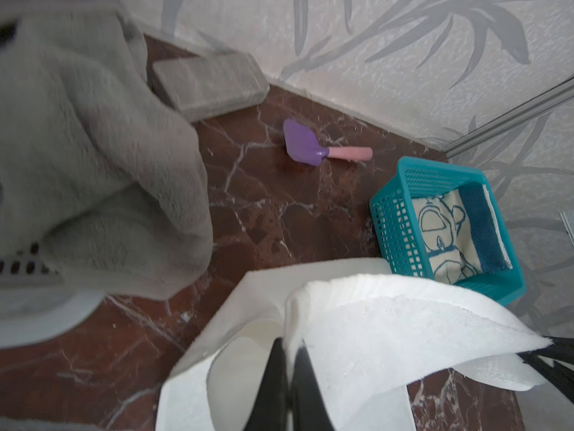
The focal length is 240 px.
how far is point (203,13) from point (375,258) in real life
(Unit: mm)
469 millimetres
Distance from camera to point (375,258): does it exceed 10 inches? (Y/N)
Y
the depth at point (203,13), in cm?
36.6 centimetres
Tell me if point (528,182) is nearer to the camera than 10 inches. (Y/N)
N
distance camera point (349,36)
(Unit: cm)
41.7 centimetres
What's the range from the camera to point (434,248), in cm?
52.0 centimetres
